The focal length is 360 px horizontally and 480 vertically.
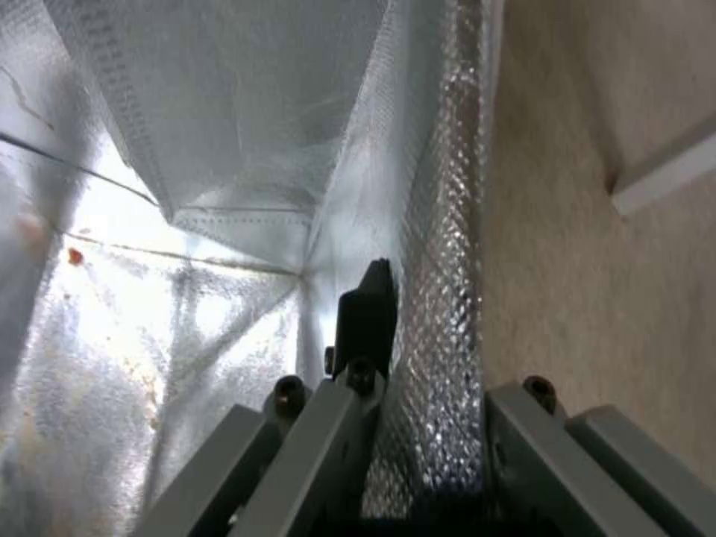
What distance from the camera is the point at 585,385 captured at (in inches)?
15.71

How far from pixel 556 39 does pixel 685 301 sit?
1.150 ft

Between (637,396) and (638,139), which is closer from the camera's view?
(637,396)

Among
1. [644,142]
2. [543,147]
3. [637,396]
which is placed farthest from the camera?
[644,142]

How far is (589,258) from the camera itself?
0.459 metres

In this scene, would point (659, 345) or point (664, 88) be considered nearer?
point (659, 345)

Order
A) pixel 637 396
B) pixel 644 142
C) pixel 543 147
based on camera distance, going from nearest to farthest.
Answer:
pixel 637 396, pixel 543 147, pixel 644 142

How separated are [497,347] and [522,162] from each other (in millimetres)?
199

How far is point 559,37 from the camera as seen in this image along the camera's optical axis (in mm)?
583

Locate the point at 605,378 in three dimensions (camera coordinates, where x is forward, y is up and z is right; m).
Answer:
(0.412, -0.094, 0.282)

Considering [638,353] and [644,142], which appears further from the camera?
[644,142]

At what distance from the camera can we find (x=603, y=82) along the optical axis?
23.26 inches

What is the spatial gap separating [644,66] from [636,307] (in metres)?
0.398

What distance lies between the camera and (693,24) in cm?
75.7

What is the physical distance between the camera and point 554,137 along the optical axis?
50.8 centimetres

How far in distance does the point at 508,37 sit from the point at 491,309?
343 millimetres

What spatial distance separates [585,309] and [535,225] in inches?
3.75

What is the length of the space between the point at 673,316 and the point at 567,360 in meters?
0.207

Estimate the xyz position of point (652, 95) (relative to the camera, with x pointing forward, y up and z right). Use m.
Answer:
(0.631, 0.231, 0.515)

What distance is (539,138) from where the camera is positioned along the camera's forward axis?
496 millimetres

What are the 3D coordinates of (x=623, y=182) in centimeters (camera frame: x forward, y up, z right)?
(49.4, 9.0, 36.3)

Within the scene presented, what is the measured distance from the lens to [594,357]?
16.34 inches

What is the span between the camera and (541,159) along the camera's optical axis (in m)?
0.485
